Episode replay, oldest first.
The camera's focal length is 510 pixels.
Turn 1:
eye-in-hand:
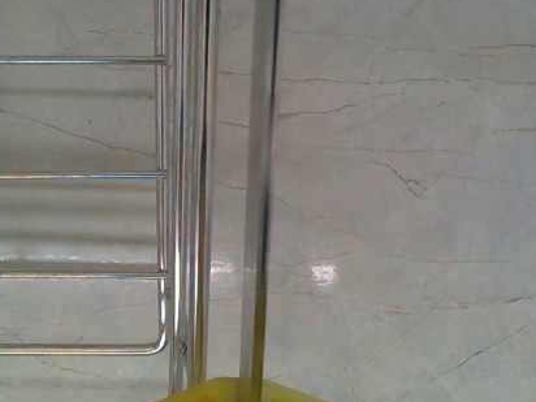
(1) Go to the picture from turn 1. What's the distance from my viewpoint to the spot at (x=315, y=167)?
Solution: Roughly 16.9 cm.
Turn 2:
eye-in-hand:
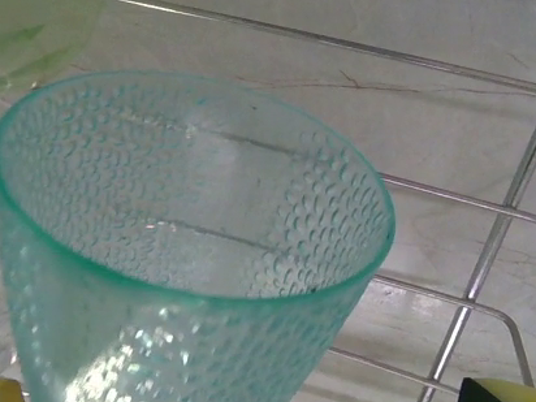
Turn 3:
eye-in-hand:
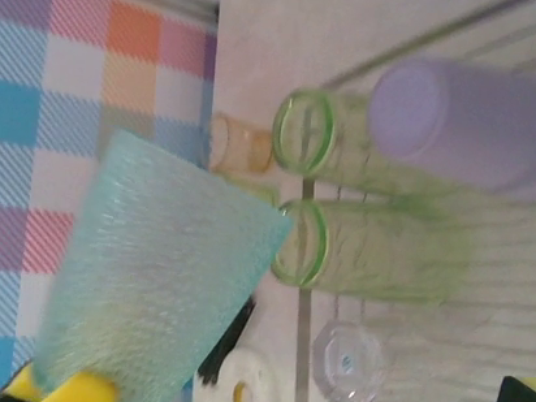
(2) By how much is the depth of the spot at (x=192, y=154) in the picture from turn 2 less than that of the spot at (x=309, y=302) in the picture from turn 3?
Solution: 42.0 cm.
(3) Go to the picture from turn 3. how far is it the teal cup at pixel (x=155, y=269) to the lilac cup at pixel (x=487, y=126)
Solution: Roughly 21.0 cm.
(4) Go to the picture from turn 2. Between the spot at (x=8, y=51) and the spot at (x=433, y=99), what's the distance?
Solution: Roughly 14.0 cm.
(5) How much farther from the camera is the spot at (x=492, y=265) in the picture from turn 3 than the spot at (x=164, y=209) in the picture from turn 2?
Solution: 25.6 cm.
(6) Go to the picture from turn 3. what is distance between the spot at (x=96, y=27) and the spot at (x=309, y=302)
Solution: Roughly 53.1 cm.
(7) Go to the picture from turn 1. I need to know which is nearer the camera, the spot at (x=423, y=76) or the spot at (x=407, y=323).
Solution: The spot at (x=423, y=76).
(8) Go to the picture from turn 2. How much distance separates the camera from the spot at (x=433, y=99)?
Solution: Roughly 15.7 cm.
